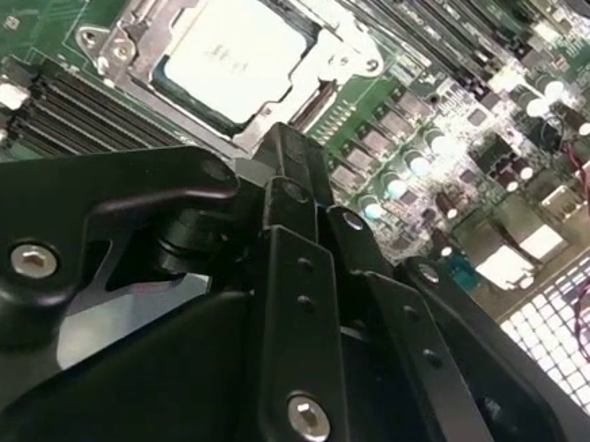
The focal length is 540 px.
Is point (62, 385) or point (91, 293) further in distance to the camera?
point (91, 293)

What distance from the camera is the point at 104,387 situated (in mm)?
63

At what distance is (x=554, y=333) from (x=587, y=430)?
0.506 ft

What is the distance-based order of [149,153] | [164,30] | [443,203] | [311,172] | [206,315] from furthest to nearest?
[443,203], [164,30], [311,172], [149,153], [206,315]

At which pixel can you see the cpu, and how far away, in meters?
(230, 52), 0.195 meters

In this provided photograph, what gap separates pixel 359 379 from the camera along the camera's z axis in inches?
3.36

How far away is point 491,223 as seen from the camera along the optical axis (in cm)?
25.6

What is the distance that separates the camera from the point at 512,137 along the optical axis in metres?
0.243

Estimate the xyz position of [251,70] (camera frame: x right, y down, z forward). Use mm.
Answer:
(-17, -58, 201)

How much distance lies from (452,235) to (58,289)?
0.753 feet

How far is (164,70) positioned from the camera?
0.654 ft

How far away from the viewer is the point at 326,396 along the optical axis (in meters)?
0.070

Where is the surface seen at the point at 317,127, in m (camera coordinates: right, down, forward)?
(0.009, -0.040, 0.228)

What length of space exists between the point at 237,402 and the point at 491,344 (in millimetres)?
56

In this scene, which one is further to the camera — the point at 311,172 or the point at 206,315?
the point at 311,172

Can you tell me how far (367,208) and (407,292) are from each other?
144 millimetres

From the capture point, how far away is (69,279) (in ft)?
0.229

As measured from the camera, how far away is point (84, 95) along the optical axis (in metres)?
0.202
